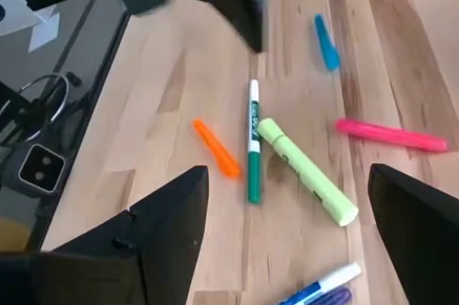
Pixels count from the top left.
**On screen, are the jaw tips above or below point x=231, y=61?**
below

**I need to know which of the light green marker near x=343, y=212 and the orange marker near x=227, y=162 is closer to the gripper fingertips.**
light green marker

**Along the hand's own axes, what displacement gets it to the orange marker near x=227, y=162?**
1.7 inches left, 3.7 inches down, 7.4 inches forward

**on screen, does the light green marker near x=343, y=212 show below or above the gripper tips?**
below

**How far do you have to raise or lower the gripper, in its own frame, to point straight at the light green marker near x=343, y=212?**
3.7 inches down

